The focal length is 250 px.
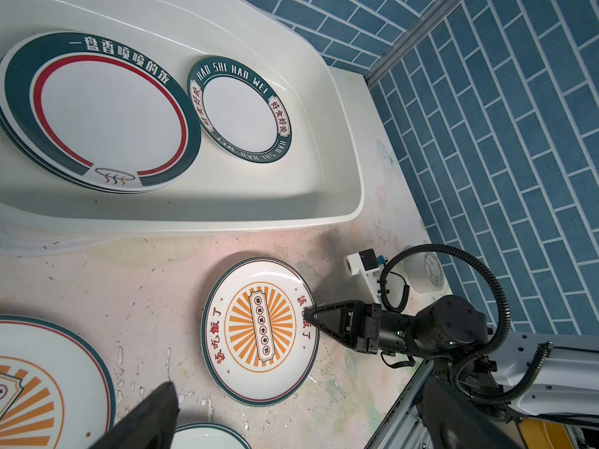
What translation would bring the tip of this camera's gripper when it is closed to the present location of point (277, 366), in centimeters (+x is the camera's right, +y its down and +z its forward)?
(-2.9, 12.5, 24.3)

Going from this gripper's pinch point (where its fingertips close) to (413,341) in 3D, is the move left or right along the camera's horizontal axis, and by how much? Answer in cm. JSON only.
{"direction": "right", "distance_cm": 15.8}

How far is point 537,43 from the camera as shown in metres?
0.58

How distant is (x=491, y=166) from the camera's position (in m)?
0.67

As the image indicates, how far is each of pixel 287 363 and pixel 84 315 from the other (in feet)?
0.79

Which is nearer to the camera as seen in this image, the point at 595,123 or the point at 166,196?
the point at 166,196

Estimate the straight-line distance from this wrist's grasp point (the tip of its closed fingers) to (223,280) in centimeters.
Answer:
25.3

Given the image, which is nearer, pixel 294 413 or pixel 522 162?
pixel 294 413

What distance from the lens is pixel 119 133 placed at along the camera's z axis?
0.30m

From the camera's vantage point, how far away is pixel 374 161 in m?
0.68

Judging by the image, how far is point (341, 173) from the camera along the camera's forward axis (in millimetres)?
467

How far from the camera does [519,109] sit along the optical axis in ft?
2.01

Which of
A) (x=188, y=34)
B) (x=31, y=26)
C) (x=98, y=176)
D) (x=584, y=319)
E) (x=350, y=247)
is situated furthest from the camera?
(x=584, y=319)

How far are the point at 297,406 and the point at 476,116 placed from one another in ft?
2.48

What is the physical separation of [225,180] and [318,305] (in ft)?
0.78

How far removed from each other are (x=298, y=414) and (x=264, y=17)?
55.9cm

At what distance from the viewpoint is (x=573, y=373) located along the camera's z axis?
269mm

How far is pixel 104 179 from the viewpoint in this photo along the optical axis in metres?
0.27

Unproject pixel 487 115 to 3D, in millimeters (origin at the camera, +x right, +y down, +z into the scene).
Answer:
(473, -254, 658)

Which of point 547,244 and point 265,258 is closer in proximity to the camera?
point 265,258

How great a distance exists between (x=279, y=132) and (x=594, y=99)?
0.64 m

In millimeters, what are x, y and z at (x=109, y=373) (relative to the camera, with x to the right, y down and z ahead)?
(-187, 137, 237)

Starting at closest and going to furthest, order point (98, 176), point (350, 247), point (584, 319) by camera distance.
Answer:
point (98, 176) → point (350, 247) → point (584, 319)

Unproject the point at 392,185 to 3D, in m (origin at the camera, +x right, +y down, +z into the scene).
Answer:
(0.256, -0.096, 0.701)

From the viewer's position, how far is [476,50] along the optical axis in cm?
65.5

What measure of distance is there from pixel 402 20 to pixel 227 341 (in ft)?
2.66

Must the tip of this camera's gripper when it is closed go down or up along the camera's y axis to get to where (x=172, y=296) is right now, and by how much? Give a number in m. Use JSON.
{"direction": "down", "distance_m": 0.023}
